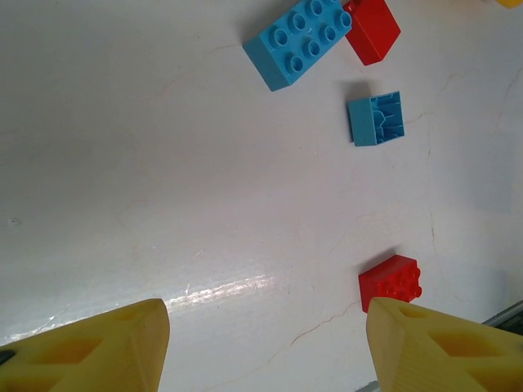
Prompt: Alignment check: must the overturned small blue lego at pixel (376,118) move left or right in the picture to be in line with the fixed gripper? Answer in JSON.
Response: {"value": "left"}

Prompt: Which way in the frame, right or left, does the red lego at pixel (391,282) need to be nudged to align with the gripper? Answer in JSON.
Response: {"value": "left"}

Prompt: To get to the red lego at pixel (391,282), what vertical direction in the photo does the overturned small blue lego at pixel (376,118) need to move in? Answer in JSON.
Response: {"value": "down"}

